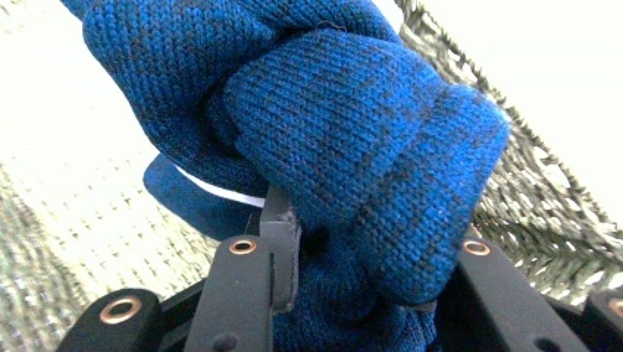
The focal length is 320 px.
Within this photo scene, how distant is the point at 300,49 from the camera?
0.077 m

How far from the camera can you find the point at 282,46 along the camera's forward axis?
78 millimetres

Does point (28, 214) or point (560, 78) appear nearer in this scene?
point (28, 214)

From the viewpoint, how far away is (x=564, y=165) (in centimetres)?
13.0

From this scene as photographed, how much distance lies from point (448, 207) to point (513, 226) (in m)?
0.159

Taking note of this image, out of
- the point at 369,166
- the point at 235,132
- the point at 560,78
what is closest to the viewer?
the point at 369,166

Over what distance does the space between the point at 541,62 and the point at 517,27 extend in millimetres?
36

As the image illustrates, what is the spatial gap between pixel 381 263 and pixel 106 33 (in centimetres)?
7.6

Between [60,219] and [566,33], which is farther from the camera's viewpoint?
[566,33]

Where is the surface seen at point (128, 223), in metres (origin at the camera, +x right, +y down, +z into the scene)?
(-0.131, 0.034, 0.227)

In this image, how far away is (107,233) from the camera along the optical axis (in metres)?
0.226

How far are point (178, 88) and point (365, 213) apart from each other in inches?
2.09

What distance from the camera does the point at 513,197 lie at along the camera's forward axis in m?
0.173

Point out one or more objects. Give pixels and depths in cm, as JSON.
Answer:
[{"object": "blue knit garment", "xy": [331, 138], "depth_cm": 7.0}]

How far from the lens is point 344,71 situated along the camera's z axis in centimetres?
7.2

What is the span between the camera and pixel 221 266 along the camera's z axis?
0.067 metres

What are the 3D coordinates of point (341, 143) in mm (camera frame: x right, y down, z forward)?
(6, -7, 69)

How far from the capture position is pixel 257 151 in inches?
3.08
